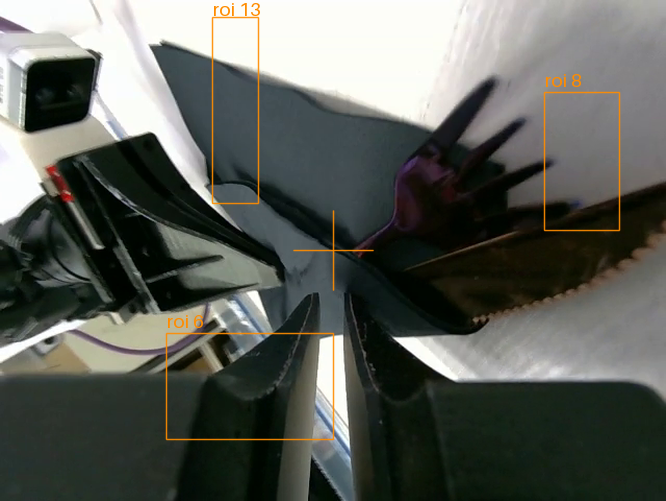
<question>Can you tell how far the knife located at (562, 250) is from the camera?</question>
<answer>About 9.3 cm.</answer>
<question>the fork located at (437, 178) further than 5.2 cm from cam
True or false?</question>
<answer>True.</answer>
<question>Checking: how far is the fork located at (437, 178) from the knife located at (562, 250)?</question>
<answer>About 3.6 cm.</answer>
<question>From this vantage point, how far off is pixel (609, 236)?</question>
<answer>About 8.3 cm.</answer>
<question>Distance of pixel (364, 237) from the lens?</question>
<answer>About 15.3 cm.</answer>
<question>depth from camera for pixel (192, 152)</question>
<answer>About 28.0 cm.</answer>
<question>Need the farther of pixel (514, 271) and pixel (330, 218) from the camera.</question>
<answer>Pixel (330, 218).</answer>
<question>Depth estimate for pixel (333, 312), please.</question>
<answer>About 19.0 cm.</answer>
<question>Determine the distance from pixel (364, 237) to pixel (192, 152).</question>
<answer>About 17.8 cm.</answer>
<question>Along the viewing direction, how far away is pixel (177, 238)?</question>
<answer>About 23.0 cm.</answer>
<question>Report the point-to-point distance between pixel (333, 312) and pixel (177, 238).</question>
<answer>About 10.3 cm.</answer>
